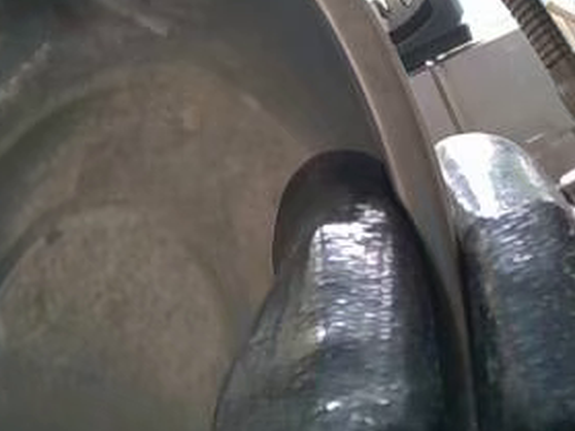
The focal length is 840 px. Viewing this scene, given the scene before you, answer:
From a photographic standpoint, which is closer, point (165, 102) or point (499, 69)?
point (165, 102)

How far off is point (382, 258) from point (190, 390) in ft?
0.290

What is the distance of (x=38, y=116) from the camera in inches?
7.10

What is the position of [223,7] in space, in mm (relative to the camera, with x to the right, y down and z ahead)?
(-11, -35, 137)

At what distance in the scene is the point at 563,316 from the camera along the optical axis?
6.1 cm

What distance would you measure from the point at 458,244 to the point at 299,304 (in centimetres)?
1.8

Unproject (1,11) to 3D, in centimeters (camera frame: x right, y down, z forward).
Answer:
(-5.7, -4.1, 16.7)

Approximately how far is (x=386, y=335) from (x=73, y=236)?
127 mm

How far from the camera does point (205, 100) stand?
0.152m

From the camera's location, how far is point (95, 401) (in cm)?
16.5

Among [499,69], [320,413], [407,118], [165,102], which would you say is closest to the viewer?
[320,413]

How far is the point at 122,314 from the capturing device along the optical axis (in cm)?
16.4

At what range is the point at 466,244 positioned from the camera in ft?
0.238

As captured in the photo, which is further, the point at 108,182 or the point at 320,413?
the point at 108,182

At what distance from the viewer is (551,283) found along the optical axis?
0.209 ft

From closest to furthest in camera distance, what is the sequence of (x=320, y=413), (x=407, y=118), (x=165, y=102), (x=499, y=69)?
(x=320, y=413)
(x=407, y=118)
(x=165, y=102)
(x=499, y=69)

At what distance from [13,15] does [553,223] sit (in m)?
0.132

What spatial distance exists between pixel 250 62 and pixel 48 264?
0.071 m

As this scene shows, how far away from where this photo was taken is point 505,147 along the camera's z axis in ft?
0.286

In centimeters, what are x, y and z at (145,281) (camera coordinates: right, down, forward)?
(-2.8, 1.3, 16.1)

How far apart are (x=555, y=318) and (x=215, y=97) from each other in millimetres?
99

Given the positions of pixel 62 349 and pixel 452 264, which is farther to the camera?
pixel 62 349

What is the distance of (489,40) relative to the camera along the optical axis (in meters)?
0.517
